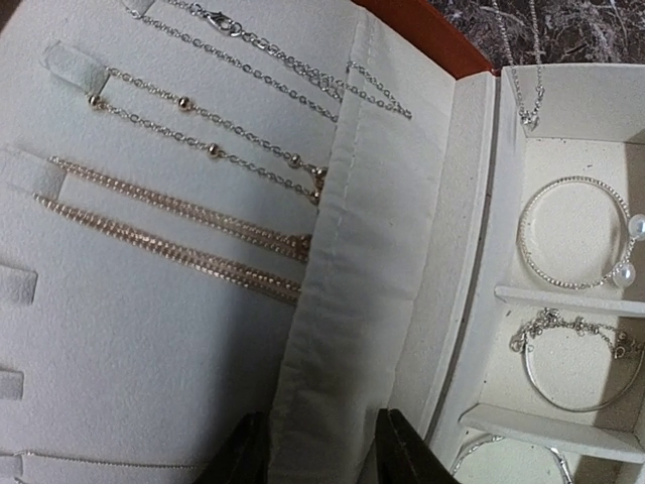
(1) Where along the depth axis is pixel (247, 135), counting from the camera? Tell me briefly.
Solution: 85 millimetres from the camera.
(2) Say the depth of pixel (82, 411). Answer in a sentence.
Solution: The depth is 64 millimetres.
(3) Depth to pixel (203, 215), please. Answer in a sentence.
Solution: Its depth is about 80 millimetres.
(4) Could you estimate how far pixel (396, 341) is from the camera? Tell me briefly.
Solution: Around 114 millimetres.
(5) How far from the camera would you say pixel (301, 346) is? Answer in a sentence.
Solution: Pixel (301, 346) sits about 96 millimetres away.
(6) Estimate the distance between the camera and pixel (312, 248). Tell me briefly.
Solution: Roughly 97 millimetres.
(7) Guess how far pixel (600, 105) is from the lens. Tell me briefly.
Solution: 106 millimetres or so.
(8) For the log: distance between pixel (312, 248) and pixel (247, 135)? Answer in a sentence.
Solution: They're about 36 millimetres apart.
